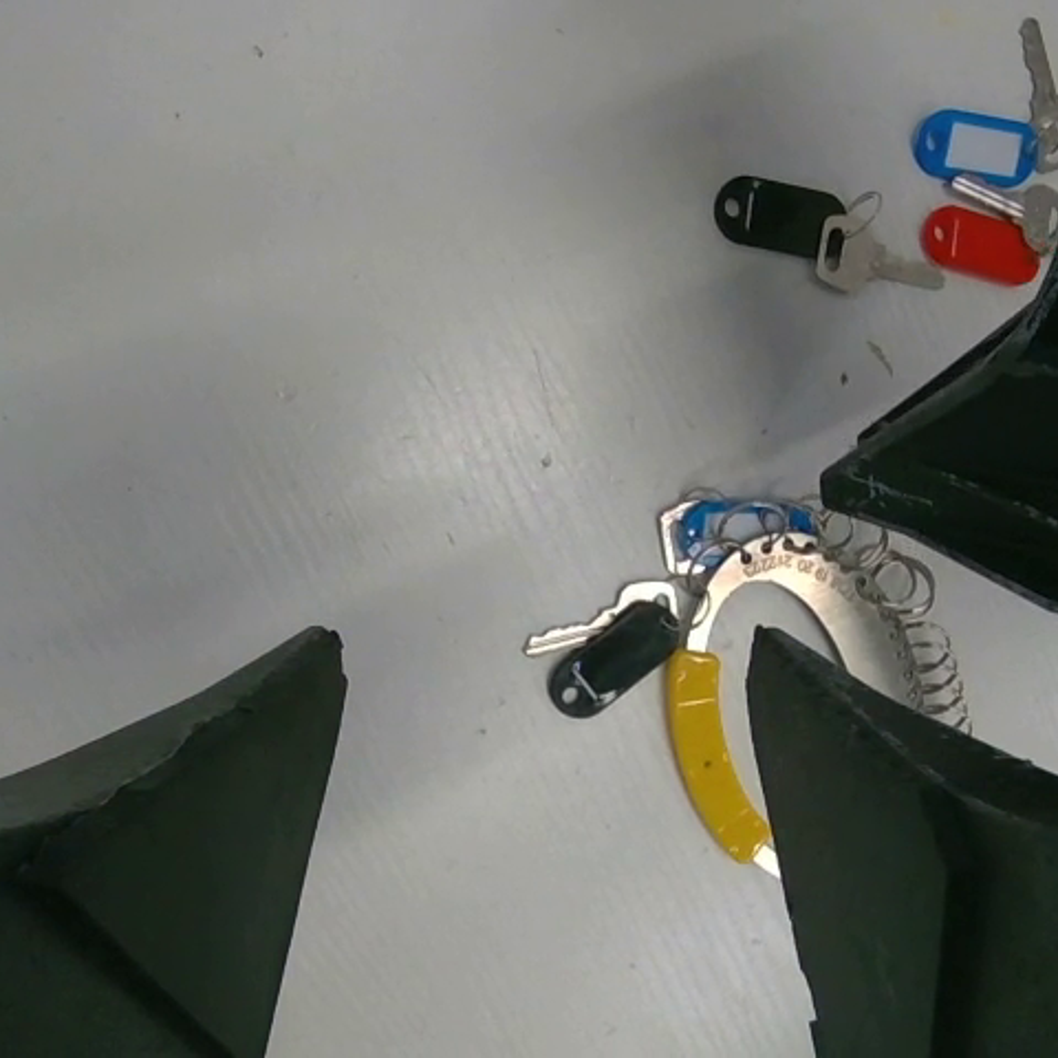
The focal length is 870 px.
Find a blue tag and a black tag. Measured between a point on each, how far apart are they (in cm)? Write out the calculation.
Blue tag: at (955, 142), depth ≈ 29.9 cm
Black tag: at (763, 214), depth ≈ 28.5 cm
Offset in the image plane ≈ 7.8 cm
Depth offset = 29.9 - 28.5 = 1.4 cm
Total distance = √(offset in the image plane² + depth offset²) = √(7.8² + 1.4²) = 7.9 cm
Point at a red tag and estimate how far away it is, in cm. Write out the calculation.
Location: (975, 243)
Opposite edges: (974, 274), (990, 216)
Apparent size = √((990 - 974)² + (274 - 216)²) = 60 px
Real size ≈ 2.2 cm
Depth = focal length × real size / apparent size = 870 × 2.2 / 60 = 31.9 cm
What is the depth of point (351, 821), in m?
0.27
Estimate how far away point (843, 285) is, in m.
0.29
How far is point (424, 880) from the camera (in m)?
0.28
